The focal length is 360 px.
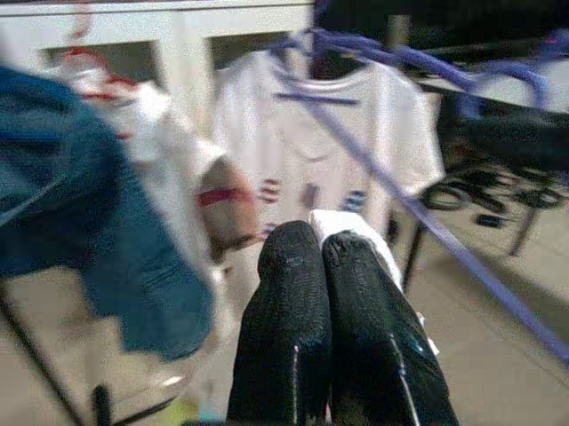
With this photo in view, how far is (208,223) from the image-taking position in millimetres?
460

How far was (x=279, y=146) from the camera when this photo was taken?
62.6 cm

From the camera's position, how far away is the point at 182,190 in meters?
0.448

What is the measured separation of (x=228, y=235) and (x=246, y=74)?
0.278 m

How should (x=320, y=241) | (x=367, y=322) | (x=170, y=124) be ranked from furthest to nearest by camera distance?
(x=170, y=124) → (x=320, y=241) → (x=367, y=322)

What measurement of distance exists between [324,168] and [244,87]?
0.189m

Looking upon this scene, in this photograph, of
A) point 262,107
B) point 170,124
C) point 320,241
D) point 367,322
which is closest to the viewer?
point 367,322

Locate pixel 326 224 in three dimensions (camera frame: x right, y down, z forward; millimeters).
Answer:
(11, 3, 96)

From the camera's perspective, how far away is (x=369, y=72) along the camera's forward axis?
0.534 metres

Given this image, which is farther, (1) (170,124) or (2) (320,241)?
(1) (170,124)

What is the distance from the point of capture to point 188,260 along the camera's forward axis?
506mm

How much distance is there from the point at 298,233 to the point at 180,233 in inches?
16.56

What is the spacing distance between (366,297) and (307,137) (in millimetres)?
558

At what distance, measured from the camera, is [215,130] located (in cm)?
63.1

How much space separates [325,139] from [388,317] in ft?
1.824

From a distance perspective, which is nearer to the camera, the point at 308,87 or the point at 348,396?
the point at 348,396

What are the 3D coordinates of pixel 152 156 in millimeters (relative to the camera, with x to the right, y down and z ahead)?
(-162, -67, 435)

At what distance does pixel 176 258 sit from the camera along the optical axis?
1.494ft

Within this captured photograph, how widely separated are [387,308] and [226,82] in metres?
0.587

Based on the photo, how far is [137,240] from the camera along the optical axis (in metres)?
0.420

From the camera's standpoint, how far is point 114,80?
17.27 inches

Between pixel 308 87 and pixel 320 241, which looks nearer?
pixel 320 241

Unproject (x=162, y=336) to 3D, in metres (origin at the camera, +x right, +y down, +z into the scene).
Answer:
(-0.158, 0.159, 0.457)
